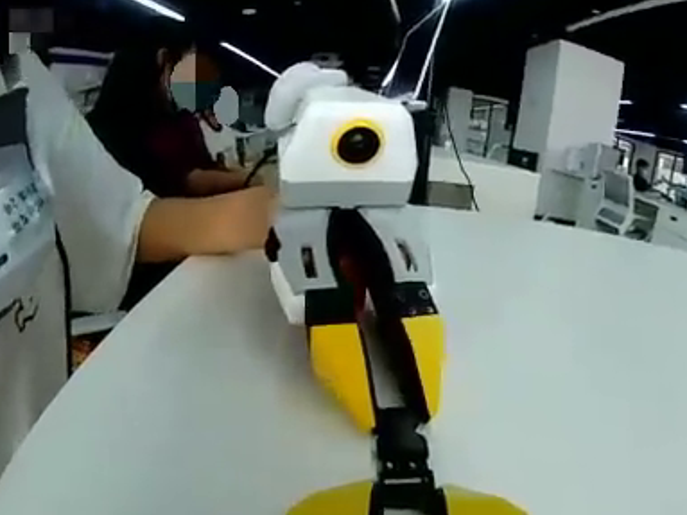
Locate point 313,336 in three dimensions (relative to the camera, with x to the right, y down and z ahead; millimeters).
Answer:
(-14, 34, 164)

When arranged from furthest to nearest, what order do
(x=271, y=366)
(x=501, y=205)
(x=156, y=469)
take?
(x=501, y=205) > (x=271, y=366) > (x=156, y=469)

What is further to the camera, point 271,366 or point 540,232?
point 540,232

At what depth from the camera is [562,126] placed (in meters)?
3.96

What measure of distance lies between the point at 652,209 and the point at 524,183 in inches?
61.38

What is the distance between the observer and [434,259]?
368 millimetres

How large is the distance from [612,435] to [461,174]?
1998mm

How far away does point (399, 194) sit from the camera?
0.733ft

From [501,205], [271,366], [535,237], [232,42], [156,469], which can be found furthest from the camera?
[232,42]

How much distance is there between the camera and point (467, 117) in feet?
17.02

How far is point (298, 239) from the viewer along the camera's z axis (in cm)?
20.8

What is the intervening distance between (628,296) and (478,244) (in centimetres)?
18.7

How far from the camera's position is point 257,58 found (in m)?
5.09

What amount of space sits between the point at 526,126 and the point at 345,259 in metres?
5.36

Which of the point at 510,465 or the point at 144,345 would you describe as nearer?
the point at 510,465

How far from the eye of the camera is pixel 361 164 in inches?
8.12

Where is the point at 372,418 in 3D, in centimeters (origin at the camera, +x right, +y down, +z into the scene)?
(1.0, 6.5, 14.4)

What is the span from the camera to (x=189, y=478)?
12.1 centimetres

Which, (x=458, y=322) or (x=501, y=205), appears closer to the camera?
(x=458, y=322)

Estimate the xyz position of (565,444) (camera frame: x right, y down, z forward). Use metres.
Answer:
(0.099, 0.083, 0.134)

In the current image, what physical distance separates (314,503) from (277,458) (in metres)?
0.05

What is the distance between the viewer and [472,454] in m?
0.13

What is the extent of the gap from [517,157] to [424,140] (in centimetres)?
459.4
